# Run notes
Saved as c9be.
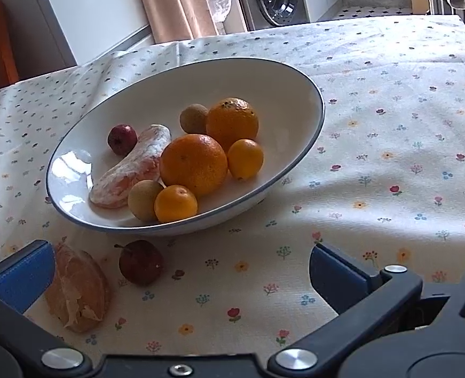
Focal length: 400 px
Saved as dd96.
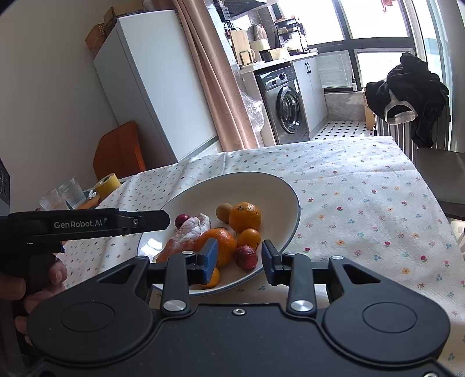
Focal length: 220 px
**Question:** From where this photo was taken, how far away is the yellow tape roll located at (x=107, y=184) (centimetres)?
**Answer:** It's 56.5 centimetres away.

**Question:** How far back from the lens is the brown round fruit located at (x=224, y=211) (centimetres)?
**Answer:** It's 28.6 centimetres away.

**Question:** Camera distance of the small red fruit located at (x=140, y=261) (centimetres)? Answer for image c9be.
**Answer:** Approximately 22.3 centimetres.

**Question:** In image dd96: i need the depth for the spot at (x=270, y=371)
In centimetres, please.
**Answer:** Approximately 3.4 centimetres.

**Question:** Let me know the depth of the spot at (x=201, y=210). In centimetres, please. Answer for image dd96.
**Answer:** It's 32.5 centimetres away.

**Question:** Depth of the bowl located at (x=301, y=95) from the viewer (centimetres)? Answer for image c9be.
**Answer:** Somewhere near 28.7 centimetres.

